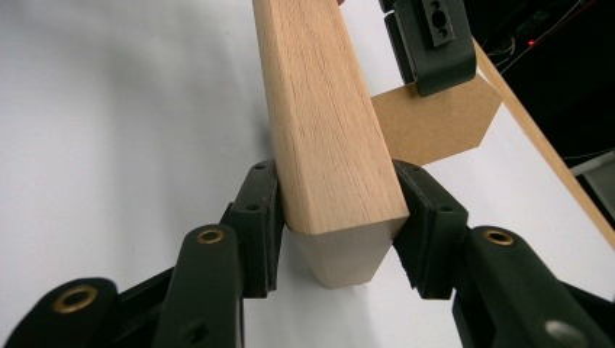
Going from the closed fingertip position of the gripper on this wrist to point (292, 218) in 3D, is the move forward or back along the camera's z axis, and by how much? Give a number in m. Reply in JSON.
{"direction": "back", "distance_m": 0.029}

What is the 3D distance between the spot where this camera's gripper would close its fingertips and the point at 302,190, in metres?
0.033

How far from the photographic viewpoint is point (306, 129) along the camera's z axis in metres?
0.090

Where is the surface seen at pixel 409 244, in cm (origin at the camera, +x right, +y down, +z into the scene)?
(2.8, 1.9, 8.5)

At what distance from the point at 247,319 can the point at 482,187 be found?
0.786ft

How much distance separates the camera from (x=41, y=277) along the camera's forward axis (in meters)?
0.131

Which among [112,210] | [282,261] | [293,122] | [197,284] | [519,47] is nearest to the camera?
[197,284]

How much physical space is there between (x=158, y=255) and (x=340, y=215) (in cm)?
11.4

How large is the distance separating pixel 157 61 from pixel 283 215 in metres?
0.167

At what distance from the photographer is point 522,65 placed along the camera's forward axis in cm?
125.3

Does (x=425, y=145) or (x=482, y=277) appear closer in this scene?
(x=482, y=277)

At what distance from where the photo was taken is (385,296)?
0.194 meters

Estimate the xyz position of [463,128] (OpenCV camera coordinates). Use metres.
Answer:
(0.079, -0.023, 0.157)

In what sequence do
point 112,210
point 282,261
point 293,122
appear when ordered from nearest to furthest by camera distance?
point 293,122 < point 112,210 < point 282,261

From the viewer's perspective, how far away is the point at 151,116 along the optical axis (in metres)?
0.184

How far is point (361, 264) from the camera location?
0.127m

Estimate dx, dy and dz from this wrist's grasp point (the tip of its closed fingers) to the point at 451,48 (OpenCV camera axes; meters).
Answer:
(0.047, -0.057, 0.008)

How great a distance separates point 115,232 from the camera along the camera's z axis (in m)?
0.150

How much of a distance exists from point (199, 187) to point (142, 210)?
3.1cm

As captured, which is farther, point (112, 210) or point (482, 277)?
point (112, 210)

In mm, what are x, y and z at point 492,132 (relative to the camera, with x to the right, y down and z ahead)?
(203, -46, 342)

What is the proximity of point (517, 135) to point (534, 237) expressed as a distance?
0.131m

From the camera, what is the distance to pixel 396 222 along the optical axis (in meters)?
0.083

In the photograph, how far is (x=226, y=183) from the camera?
0.186 metres

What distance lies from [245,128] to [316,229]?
0.480ft

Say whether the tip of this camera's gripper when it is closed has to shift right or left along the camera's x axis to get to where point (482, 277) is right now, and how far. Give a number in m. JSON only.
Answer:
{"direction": "right", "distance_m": 0.026}
